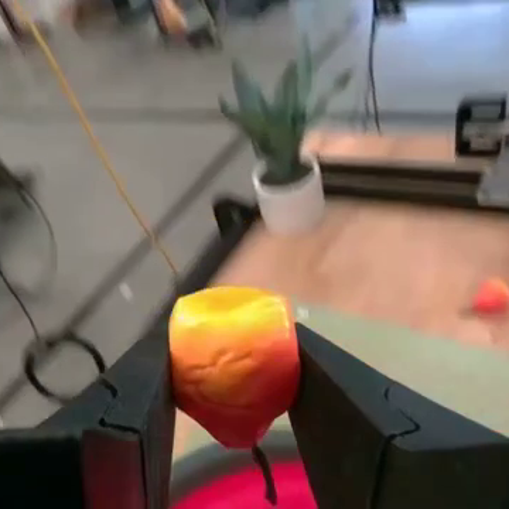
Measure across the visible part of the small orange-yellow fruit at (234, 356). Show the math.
Actual span: about 3.5 cm
Edges: (228, 286), (242, 448)
Apparent span = sqrt((242 - 228)^2 + (448 - 286)^2) = 163 px
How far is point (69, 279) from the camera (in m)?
2.389
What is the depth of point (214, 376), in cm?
8.9
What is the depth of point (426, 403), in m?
0.067
